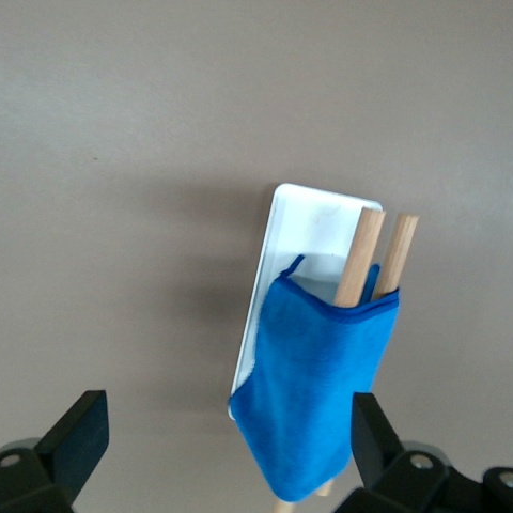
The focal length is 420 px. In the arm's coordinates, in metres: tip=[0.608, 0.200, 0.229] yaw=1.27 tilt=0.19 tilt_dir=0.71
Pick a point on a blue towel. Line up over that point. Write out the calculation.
Blue towel: at (320, 350)
Where the gripper would land: (205, 282)
Offset right in the image: about 0.070 m
Offset up in the image: about -0.020 m
Image right, in the arm's axes = (cos(yaw), sin(yaw)) = (cos(1.27), sin(1.27)) = (0.296, 0.955)
Image up, in the arm's axes = (-sin(yaw), cos(yaw)) = (-0.955, 0.296)
Move = offset right * image right + offset up * image up = 0.070 * (0.296, 0.955) + (-0.020) * (-0.955, 0.296) = (0.040, 0.061) m
New position = tip + move = (0.608, 0.200) + (0.040, 0.061) = (0.648, 0.261) m
Distance to move = sqrt(0.040^2 + 0.061^2) = 0.073 m
Lined up already (within 0.02 m)? 0.073 >= 0.02, so no
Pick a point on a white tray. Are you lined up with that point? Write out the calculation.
White tray: at (312, 221)
Where the gripper would land: (205, 282)
Offset right in the image: about 0.100 m
Offset up in the image: about 0.054 m
Image right, in the arm's axes = (cos(yaw), sin(yaw)) = (cos(1.27), sin(1.27)) = (0.296, 0.955)
Image up, in the arm's axes = (-sin(yaw), cos(yaw)) = (-0.955, 0.296)
Move = offset right * image right + offset up * image up = 0.100 * (0.296, 0.955) + 0.054 * (-0.955, 0.296) = (-0.022, 0.111) m
New position = tip + move = (0.608, 0.200) + (-0.022, 0.111) = (0.586, 0.311) m
Distance to move = sqrt((-0.022)^2 + 0.111^2) = 0.113 m
Lined up (within 0.02 m)? 0.113 >= 0.02, so no
